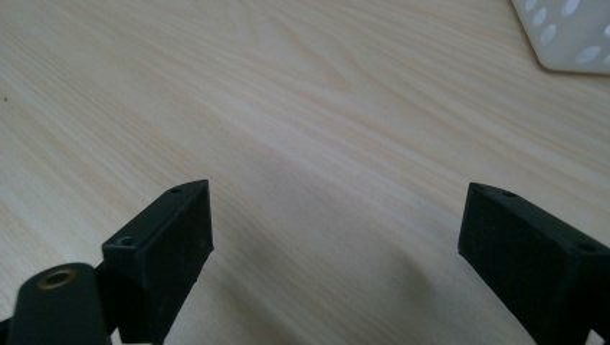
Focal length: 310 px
Hey, which is nearer the camera, the point at (69, 163) or the point at (118, 71)?
a) the point at (118, 71)
b) the point at (69, 163)
-> b
distance from camera to the basket at (568, 33)?
a) 91 mm
b) 150 mm
c) 34 mm
d) 55 mm
-> b
Which object, the point at (451, 19) or the point at (544, 191), has more distance to the camera?
a) the point at (544, 191)
b) the point at (451, 19)
-> b
Find the distance between the point at (207, 125) and the camera.
a) 295 mm
b) 140 mm
c) 620 mm
d) 67 mm
-> b
I want to know how far the point at (180, 137) is from the camera.
a) 214 mm
b) 88 mm
c) 137 mm
d) 333 mm
-> c
Check whether the distance from the camera to the point at (299, 177) exceeds 200 mm.
a) No
b) Yes
-> a
how far the basket at (568, 33) from the point at (544, 191)
a) 81 mm
b) 120 mm
-> a
